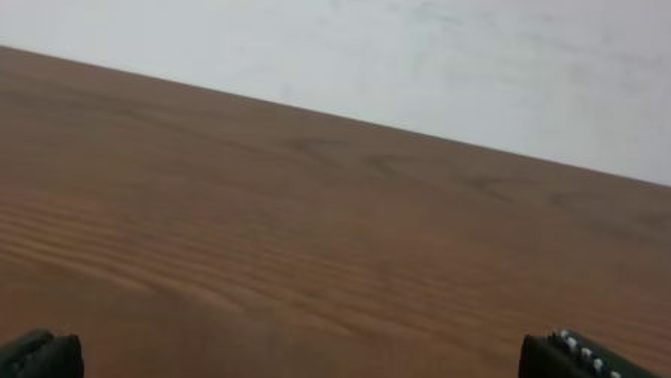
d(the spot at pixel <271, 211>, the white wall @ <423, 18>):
30.4cm
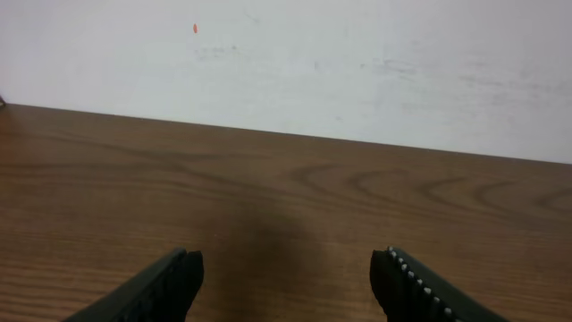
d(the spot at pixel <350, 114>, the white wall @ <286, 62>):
14.4cm
